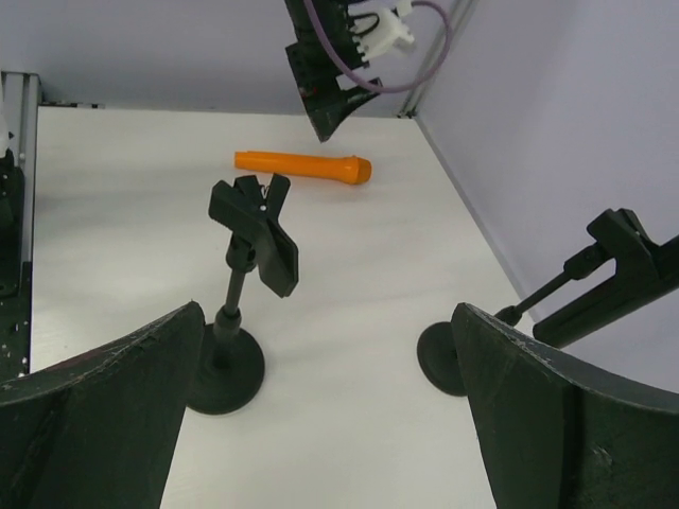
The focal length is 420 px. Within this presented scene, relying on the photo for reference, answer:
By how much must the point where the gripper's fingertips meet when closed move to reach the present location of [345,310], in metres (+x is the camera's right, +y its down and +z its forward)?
(0.012, 0.054, 0.446)

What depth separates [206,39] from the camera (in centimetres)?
70.3

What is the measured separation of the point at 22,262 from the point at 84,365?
0.52m

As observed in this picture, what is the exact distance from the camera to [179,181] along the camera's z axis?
0.63m

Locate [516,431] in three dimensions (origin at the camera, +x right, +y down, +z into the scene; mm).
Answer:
(42, 42, 99)

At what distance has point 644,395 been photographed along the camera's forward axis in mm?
73

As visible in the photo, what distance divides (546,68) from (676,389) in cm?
50.9

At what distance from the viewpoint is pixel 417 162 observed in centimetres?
84.0

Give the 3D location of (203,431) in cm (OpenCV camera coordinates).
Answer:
(-14.9, 19.0, 45.2)

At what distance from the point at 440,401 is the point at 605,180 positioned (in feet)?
1.31

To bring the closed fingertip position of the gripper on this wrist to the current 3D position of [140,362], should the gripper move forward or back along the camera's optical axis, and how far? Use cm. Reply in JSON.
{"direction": "back", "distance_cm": 4.9}

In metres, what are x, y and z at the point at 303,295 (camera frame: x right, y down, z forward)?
(-0.050, 0.053, 0.588)

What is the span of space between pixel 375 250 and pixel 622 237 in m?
0.37

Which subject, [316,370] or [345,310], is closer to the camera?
[316,370]

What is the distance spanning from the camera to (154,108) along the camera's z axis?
77.5 cm

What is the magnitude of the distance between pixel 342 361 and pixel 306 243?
0.19 meters

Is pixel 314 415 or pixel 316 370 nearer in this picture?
pixel 314 415

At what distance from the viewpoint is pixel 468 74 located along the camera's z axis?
0.82 m

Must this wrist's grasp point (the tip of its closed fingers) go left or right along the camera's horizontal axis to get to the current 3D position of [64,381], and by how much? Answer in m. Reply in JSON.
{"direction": "left", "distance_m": 0.050}

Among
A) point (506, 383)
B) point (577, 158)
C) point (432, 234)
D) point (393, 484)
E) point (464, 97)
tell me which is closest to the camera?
point (506, 383)

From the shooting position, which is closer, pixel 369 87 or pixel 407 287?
pixel 369 87

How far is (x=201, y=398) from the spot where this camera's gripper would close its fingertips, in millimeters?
374

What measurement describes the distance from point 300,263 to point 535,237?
1.353 ft

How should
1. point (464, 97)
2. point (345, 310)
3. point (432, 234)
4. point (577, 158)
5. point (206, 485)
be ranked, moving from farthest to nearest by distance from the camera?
point (464, 97) → point (432, 234) → point (577, 158) → point (345, 310) → point (206, 485)

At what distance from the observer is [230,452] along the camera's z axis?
44.9 centimetres

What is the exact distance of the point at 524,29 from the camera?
0.69m

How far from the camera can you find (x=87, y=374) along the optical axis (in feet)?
0.27
